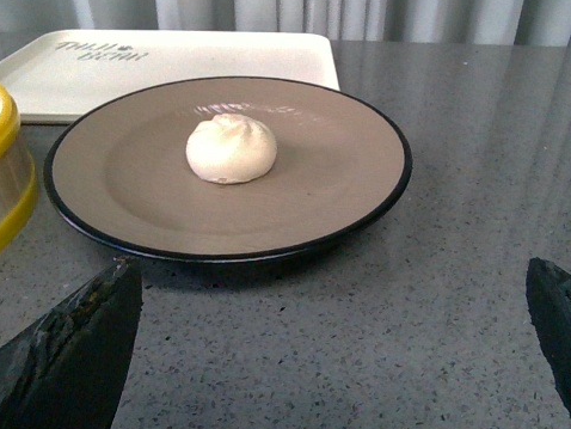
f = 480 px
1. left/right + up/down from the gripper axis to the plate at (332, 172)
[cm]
right: 2 cm and down: 9 cm
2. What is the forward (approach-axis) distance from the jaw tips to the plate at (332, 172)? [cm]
19 cm
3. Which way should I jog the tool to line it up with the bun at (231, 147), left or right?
left
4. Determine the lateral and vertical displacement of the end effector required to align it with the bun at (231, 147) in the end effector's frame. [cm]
left: 4 cm and down: 7 cm
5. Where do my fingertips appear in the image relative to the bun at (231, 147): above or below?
below
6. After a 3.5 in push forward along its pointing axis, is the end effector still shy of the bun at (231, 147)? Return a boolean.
true
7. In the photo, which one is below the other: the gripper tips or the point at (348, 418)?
the point at (348, 418)
